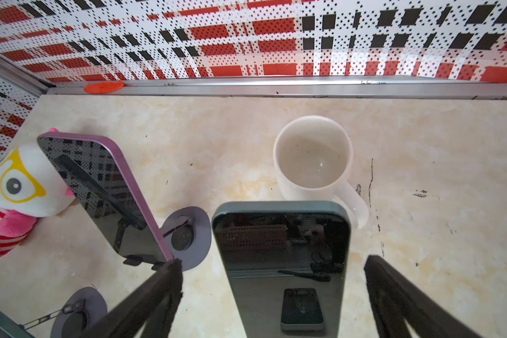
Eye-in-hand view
If you slide a sheet of paper up over the printed photo from its bottom edge, which of the mug or the phone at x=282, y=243 gets hidden first? Answer: The phone.
Would the mug survive a crop that discards everything to the left of the gripper? Answer: Yes.
If I rotate the picture 90 degrees clockwise, is the gripper above or below the mug? Answer: Above.
With focus locked on the mug, does the phone sit behind the focus or in front of the focus? Answer: In front of the focus.
Scrolling through this picture from its upper end, which of the mug or the phone do you come across first? Answer: The mug.
